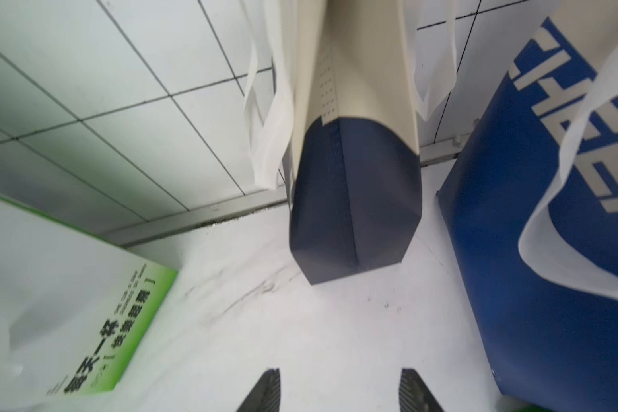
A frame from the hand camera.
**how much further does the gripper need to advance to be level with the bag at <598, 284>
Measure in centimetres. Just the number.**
3.6

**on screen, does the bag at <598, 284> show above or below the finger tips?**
above

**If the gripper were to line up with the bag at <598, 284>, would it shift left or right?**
right

